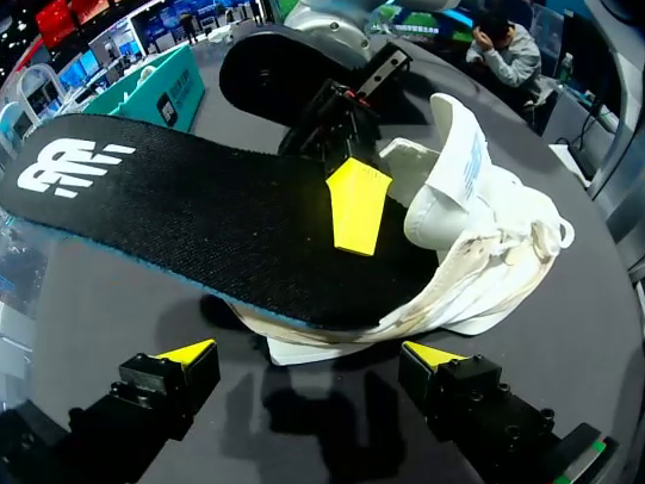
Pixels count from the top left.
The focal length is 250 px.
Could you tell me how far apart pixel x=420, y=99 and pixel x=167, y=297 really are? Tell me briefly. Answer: The 3D distance between pixel x=420, y=99 and pixel x=167, y=297 comes to 45.4cm.
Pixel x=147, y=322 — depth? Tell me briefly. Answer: By my estimate, pixel x=147, y=322 is 20.1cm from the camera.
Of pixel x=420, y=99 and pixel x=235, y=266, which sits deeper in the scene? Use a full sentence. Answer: Between pixel x=420, y=99 and pixel x=235, y=266, the one lying at greater depth is pixel x=420, y=99.
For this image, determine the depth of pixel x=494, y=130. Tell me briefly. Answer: From the viewpoint of this photo, pixel x=494, y=130 is 30.0cm away.
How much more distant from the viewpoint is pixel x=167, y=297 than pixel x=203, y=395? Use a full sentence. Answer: Subtracting the depth of pixel x=203, y=395 from that of pixel x=167, y=297 gives 13.4cm.
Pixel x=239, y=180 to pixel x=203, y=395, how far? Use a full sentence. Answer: In the real scene, pixel x=239, y=180 and pixel x=203, y=395 are separated by 8.7cm, point to point.
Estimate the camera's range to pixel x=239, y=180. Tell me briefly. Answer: The camera is separated from pixel x=239, y=180 by 9.1cm.
